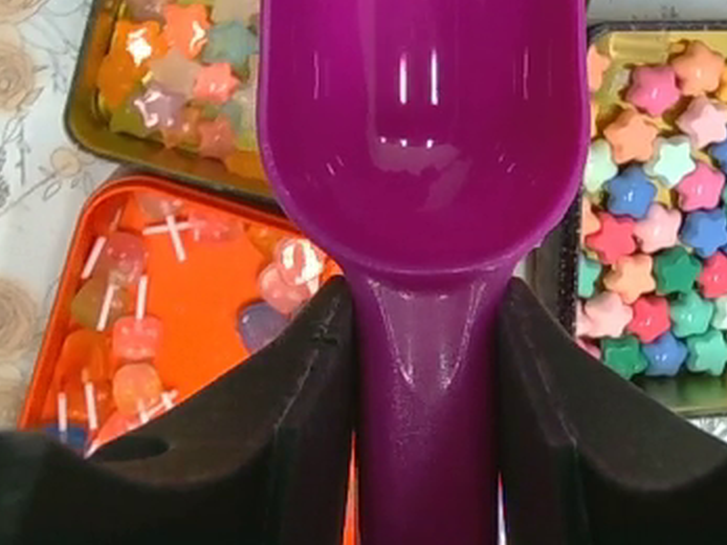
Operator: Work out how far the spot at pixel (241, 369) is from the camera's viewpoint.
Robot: Approximately 10.3 cm
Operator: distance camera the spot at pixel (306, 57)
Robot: Approximately 15.4 cm
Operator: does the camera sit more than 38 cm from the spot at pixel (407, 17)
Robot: No
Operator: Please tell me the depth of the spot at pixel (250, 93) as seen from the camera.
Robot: Approximately 33.1 cm
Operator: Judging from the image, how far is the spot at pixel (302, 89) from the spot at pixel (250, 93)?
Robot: Approximately 18.6 cm
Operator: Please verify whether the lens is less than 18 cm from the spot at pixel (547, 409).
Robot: Yes
